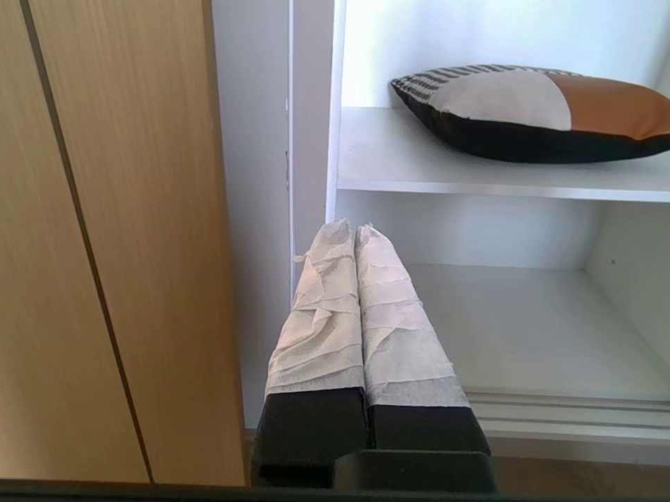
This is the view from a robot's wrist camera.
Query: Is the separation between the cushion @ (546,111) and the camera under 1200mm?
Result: Yes
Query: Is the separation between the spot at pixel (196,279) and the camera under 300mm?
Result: No
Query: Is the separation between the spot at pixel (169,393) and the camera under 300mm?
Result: No
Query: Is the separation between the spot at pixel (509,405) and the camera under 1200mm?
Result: Yes
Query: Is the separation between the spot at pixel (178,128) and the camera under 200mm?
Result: No
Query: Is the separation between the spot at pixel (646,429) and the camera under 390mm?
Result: No
